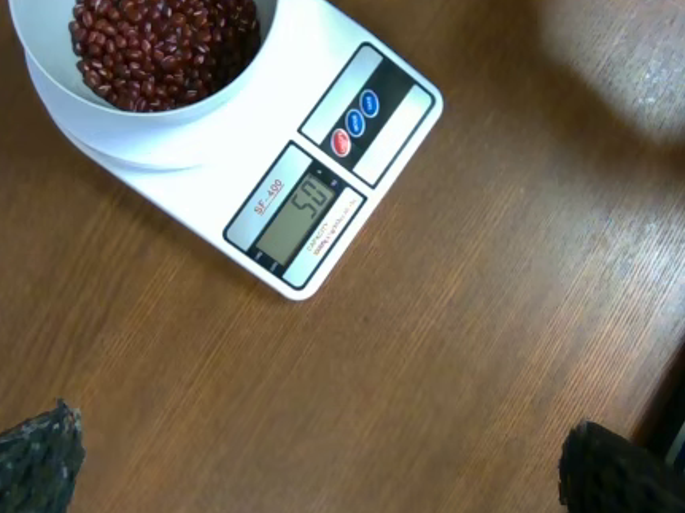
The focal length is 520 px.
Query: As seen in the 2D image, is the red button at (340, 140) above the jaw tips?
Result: Yes.
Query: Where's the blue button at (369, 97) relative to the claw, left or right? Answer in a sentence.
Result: The side of the gripper that the blue button at (369, 97) is on is the right.
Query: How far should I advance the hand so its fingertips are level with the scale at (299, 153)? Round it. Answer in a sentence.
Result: Along the gripper's pointing direction, the scale lies ahead of the fingertips by 22 centimetres.
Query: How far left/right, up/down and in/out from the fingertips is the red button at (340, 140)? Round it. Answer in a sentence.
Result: My fingers reach the red button at (340, 140) once I move 1 centimetre to the right, 0 centimetres up and 23 centimetres forward.
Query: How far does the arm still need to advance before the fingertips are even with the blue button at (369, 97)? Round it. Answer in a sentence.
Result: The axial distance from the jaws to the blue button at (369, 97) is 24 centimetres.
